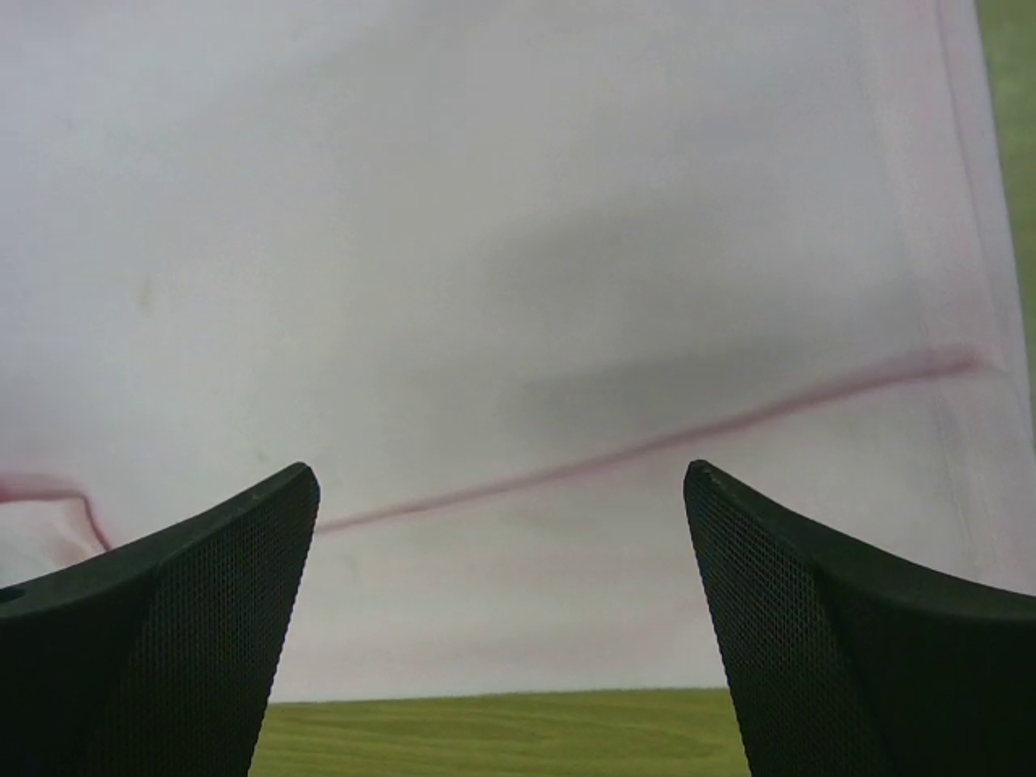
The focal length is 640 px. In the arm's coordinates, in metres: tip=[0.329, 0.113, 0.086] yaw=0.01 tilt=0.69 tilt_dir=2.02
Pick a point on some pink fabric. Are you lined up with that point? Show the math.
Pink fabric: at (494, 259)
Going straight down, the gripper lands at: (574, 399)
Offset right in the image ~ -0.028 m
Offset up in the image ~ 0.045 m
Image right, in the arm's axes = (cos(yaw), sin(yaw)) = (cos(0.01), sin(0.01)) = (1.000, 0.010)
Image up, in the arm's axes = (-sin(yaw), cos(yaw)) = (-0.010, 1.000)
Move = offset right * image right + offset up * image up = -0.028 * (1.000, 0.010) + 0.045 * (-0.010, 1.000) = (-0.028, 0.045) m
Goal = tip + move = (0.329, 0.113) + (-0.028, 0.045) = (0.301, 0.158) m
Length of the move = sqrt((-0.028)**2 + 0.045**2) = 0.053 m
Lined up (within 0.02 m)? 0.053 >= 0.02, so no
